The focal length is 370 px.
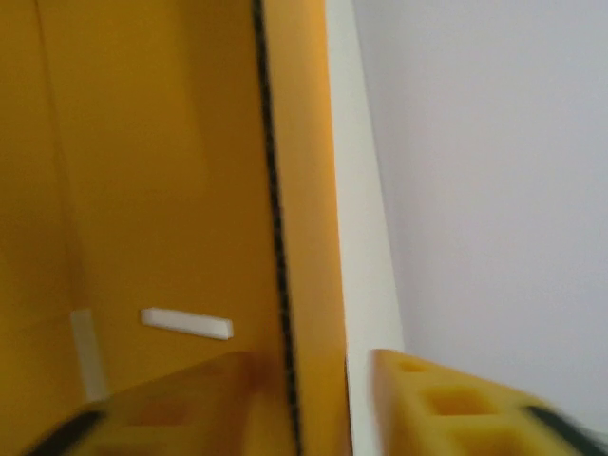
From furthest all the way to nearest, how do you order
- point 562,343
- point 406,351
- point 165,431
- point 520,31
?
point 406,351
point 562,343
point 520,31
point 165,431

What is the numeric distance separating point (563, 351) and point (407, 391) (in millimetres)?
547

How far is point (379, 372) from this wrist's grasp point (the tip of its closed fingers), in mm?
18

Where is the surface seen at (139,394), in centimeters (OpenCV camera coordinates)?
(-3.2, 3.2, 6.9)

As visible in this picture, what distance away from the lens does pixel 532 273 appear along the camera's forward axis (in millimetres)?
464

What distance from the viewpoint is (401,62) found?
1.389ft

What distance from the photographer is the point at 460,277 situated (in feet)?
1.673

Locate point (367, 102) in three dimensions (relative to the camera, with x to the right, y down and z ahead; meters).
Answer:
(0.072, -0.148, 0.436)

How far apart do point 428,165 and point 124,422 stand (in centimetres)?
45.6

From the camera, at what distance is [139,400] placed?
0.068m

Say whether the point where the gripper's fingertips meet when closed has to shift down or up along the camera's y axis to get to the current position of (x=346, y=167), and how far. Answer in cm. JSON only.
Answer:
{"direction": "up", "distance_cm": 9.5}

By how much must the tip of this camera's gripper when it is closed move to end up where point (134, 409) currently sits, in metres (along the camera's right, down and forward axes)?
(-0.031, -0.004, -0.029)

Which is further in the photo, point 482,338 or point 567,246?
point 482,338

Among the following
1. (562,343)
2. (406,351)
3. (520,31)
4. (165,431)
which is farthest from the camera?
(406,351)

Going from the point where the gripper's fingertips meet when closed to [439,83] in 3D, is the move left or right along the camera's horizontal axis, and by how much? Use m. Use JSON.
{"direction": "right", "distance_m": 0.149}

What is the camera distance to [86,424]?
0.060 metres

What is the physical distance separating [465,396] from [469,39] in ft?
1.358

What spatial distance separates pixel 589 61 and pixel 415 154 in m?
0.188

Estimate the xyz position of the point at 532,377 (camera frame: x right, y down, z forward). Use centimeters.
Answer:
(32.4, 21.5, 52.6)

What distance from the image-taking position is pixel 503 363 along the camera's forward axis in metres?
0.537

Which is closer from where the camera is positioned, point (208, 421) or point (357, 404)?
point (208, 421)

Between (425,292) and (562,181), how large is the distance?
22.8cm

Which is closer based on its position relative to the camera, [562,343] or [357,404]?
[357,404]

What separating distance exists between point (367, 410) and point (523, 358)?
254mm

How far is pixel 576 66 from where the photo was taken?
1.183ft

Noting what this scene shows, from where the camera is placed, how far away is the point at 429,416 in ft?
0.202

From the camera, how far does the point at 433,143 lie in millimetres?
449
